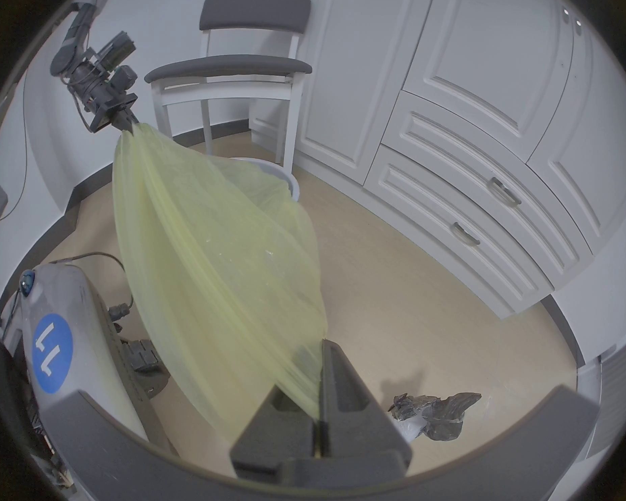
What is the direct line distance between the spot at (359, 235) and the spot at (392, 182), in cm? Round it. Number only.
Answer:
22
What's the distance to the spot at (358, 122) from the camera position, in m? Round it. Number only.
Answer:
0.51
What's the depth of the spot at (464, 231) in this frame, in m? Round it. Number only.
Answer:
0.44
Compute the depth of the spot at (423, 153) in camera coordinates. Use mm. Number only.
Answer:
429
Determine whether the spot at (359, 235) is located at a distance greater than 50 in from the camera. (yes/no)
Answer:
no
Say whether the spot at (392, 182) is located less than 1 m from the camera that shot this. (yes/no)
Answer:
yes
